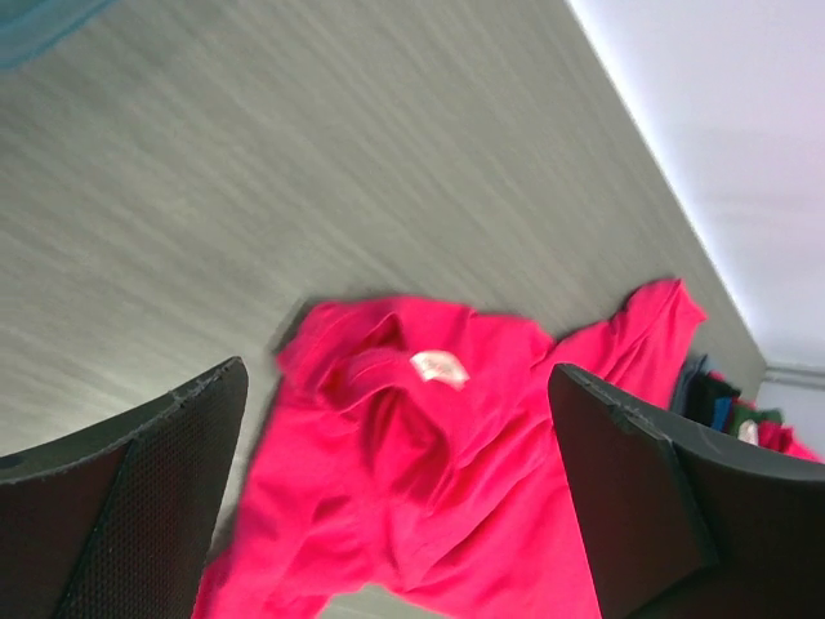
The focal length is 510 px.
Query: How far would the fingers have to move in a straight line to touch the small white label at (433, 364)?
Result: Distance is 0.175m.
